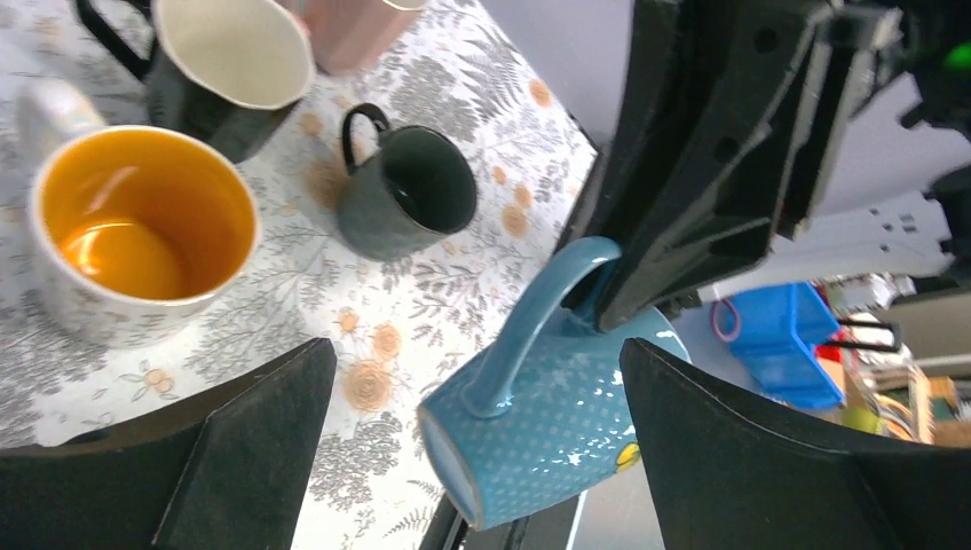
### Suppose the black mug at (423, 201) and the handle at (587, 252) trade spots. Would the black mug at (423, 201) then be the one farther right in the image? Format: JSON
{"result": "yes"}

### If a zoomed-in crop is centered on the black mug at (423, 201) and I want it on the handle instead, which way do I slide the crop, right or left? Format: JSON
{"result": "right"}

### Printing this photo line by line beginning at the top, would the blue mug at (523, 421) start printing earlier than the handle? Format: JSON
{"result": "no"}

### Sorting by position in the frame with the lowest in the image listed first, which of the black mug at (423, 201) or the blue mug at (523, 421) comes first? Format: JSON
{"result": "the blue mug"}

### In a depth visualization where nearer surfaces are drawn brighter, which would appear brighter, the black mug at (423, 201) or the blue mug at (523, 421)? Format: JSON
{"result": "the blue mug"}

